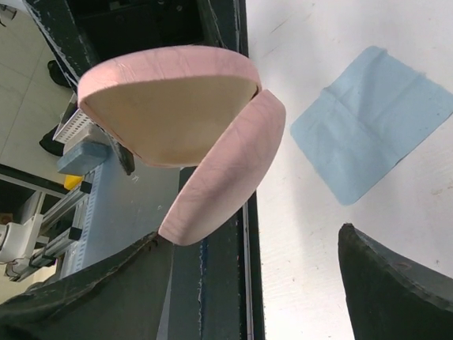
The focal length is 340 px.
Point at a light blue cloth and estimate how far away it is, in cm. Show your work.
Position in the image: (383, 107)
Endpoints: (314, 168), (418, 73)
Apparent size = sqrt((418 - 314)**2 + (168 - 73)**2) = 141 px
True size ~ 13.4 cm
Distance = focal length * true size / apparent size = 340 * 13.4 / 141 = 32.3 cm
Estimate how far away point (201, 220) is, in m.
0.113
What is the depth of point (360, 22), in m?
0.399
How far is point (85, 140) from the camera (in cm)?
80.2
